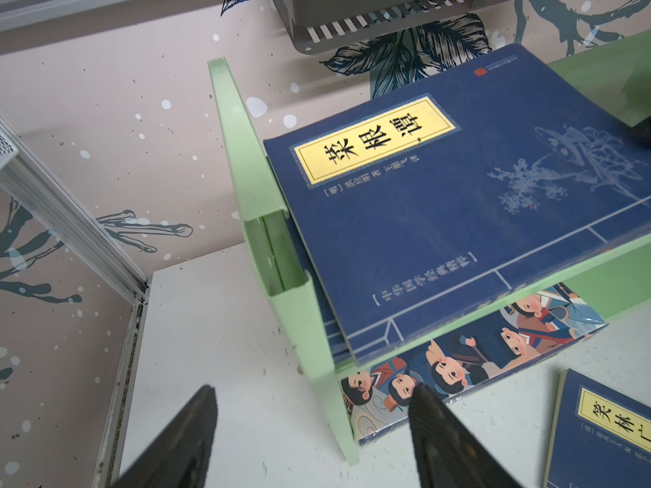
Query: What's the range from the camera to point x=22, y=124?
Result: Approximately 14.1 inches.
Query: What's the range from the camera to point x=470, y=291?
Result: Approximately 5.2 inches.
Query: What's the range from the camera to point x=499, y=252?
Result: Approximately 5.3 inches.
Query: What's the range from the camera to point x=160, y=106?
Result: Approximately 15.8 inches.
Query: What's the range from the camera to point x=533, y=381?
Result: Approximately 14.5 inches.
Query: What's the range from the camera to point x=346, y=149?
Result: Approximately 6.3 inches.
